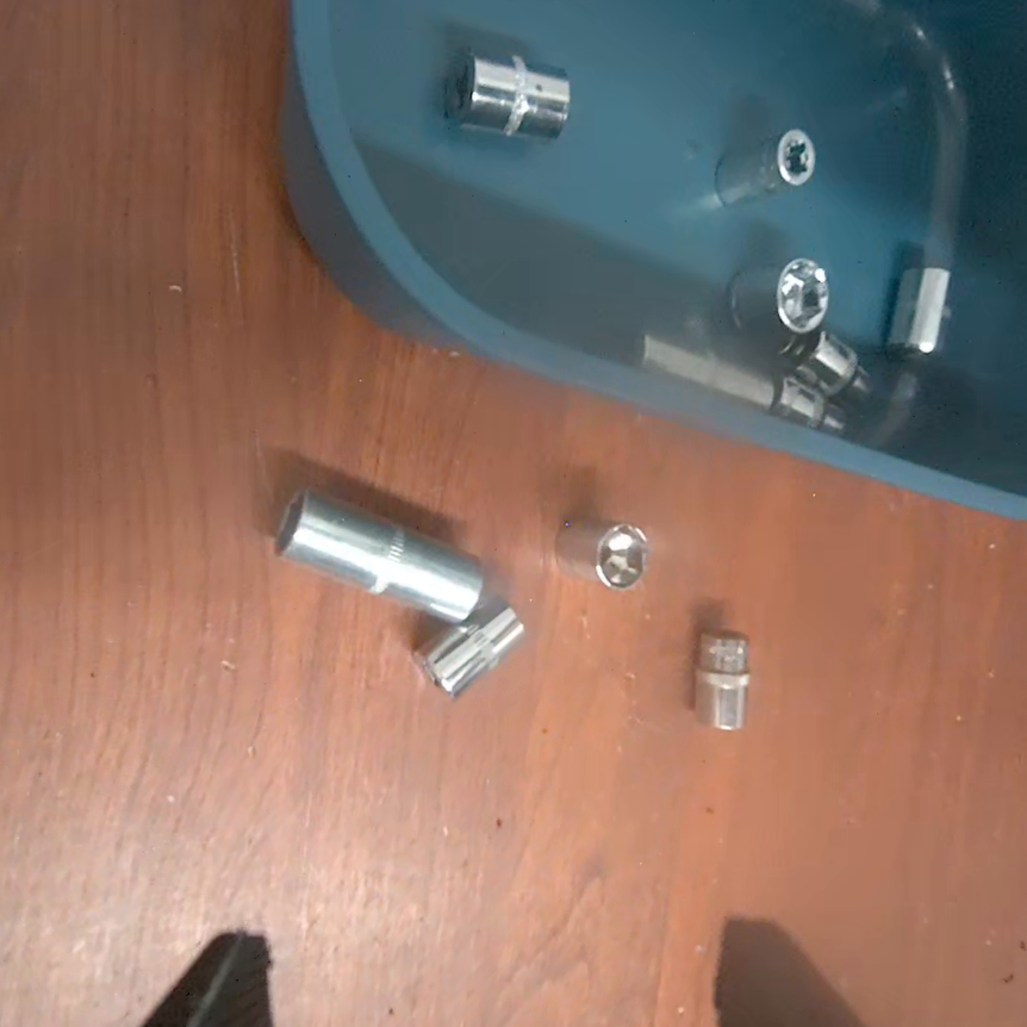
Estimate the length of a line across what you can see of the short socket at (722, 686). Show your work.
Actual size ≈ 2.8 cm
Edge pixels: (722, 632), (722, 729)
Apparent size = 729 − 632 = 97 px
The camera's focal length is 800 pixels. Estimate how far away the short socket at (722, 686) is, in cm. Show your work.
Distance = focal length × actual size / apparent size = 800 × 2.8 / 97 = 23.1 cm
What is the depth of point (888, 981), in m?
0.302
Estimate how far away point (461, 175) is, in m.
0.202
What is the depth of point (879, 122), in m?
0.268
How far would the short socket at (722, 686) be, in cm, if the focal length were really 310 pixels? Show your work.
Distance = focal length × actual size / apparent size = 310 × 2.8 / 97 = 8.9 cm
